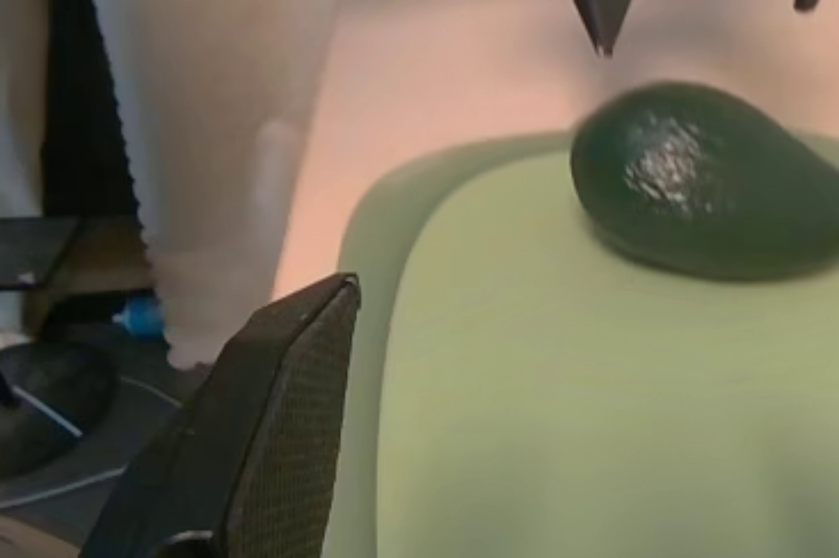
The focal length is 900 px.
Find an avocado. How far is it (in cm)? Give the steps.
Location: (714, 179)
Edge pixels: (698, 277), (741, 101)
Apparent size = √((741 - 698)² + (277 - 101)²) = 181 px
Physical size ≈ 5.8 cm
Distance = focal length × physical size / apparent size = 900 × 5.8 / 181 = 28.8 cm
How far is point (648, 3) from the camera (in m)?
0.464
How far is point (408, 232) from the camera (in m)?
0.306
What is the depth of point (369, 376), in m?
0.252
